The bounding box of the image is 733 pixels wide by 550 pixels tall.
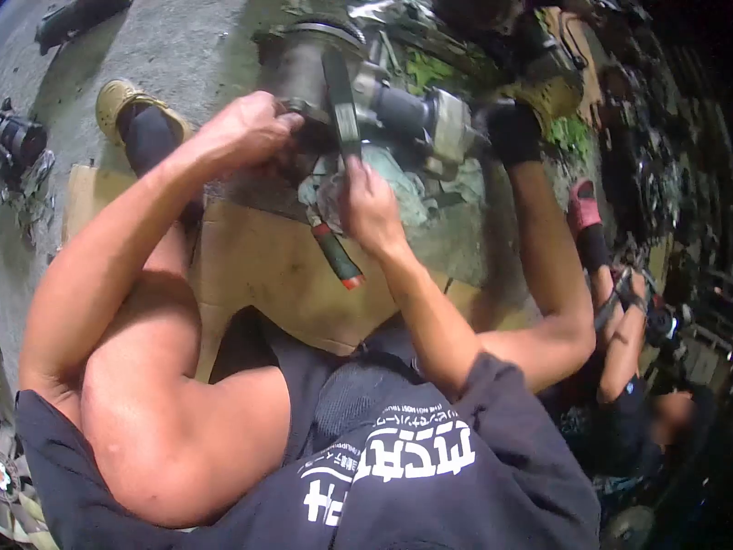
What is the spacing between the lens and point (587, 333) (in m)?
0.385

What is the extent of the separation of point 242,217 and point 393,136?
0.978 feet

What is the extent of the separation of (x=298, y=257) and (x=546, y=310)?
1.494 ft

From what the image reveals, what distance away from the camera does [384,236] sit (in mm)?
315

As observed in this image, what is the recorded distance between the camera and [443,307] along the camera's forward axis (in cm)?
32.3

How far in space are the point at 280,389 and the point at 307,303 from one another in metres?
0.214

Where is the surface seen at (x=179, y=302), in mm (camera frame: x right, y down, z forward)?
(-179, 26, 227)

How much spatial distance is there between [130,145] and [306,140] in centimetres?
31.0

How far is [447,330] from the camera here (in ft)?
1.045

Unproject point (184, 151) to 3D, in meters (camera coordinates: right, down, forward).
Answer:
(-0.136, -0.097, 0.168)

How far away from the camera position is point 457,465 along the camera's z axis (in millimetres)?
207

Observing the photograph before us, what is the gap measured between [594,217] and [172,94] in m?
1.001

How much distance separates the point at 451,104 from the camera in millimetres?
360

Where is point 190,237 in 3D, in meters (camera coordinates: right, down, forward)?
(-0.307, -0.069, 0.424)

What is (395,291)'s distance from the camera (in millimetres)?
334

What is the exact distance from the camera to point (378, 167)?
1.381 feet

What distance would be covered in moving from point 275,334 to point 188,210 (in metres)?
0.268

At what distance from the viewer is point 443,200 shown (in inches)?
20.97
